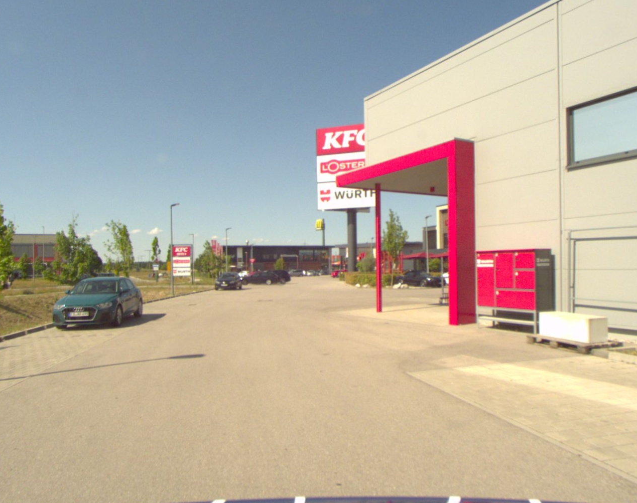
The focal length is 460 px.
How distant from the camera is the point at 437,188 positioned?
593 inches

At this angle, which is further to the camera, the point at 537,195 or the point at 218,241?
the point at 218,241

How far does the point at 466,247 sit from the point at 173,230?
22661 millimetres

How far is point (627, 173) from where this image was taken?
8255 millimetres

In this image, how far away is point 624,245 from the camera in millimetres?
8278

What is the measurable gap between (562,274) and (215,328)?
334 inches

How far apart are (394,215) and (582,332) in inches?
1087

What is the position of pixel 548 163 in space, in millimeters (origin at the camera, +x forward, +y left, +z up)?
(9471, -4611, 1753)

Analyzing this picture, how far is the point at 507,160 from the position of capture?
33.7 ft

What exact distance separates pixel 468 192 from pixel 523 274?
102 inches

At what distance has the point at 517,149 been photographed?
395 inches

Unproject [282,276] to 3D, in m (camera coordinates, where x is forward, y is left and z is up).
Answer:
(55.18, 4.39, -3.13)

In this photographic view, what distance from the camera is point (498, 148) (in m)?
10.5

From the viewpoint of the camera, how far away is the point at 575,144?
30.5 ft

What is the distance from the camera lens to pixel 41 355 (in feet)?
30.6

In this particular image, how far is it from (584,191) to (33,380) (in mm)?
10224

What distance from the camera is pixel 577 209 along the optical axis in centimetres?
896

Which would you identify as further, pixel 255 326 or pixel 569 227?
pixel 255 326

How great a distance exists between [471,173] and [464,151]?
0.54m

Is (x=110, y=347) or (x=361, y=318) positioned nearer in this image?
(x=110, y=347)

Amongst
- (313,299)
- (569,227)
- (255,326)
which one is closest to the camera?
(569,227)

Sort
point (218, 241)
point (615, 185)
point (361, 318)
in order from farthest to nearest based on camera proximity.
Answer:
point (218, 241), point (361, 318), point (615, 185)

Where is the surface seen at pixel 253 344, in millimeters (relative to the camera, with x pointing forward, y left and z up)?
(9646, 1392, -2009)
